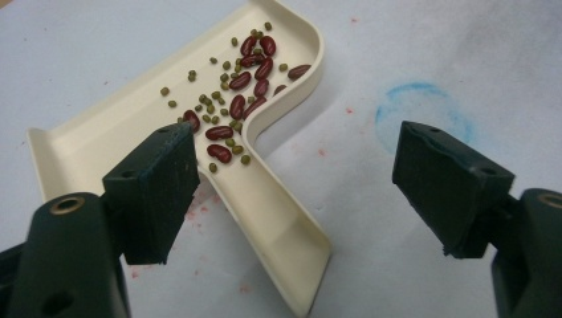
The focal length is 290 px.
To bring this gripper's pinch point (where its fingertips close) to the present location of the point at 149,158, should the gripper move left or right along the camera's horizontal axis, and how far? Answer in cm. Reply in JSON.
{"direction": "left", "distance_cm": 4.1}

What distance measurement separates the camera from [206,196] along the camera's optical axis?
0.498 ft

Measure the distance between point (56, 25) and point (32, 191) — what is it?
17.2 cm

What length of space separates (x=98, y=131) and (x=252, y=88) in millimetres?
105

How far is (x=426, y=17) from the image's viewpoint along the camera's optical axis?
178 mm

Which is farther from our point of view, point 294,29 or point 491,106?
point 294,29

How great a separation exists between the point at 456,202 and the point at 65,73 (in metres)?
0.274

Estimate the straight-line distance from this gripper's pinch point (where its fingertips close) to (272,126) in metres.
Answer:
0.058

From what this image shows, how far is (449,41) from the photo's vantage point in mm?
166

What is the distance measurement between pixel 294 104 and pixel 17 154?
19.2 centimetres

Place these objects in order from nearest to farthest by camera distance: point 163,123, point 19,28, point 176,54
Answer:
point 163,123, point 176,54, point 19,28

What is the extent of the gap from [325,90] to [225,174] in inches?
2.93

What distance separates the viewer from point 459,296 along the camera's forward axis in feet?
0.364

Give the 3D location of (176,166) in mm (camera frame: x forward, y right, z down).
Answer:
(91, -33, 2)

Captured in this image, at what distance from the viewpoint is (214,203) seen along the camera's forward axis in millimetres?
149

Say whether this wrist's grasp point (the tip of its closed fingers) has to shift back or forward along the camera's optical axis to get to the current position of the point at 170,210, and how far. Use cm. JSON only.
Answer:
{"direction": "back", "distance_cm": 2.2}

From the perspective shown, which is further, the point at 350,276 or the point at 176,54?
the point at 176,54

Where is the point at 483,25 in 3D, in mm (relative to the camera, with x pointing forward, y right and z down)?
(167, 118, -78)

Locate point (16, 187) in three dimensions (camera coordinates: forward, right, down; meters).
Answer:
(0.181, -0.168, 0.018)

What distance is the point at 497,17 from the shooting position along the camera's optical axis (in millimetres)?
167

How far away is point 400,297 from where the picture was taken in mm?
115

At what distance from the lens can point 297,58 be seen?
0.183 metres

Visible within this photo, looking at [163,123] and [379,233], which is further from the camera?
[163,123]

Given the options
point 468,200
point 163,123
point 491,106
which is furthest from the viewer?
point 163,123

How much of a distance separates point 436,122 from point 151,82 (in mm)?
179

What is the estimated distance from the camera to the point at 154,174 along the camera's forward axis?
76mm

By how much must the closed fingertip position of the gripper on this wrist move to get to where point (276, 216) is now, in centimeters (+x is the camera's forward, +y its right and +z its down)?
(3.2, -0.7, 3.2)
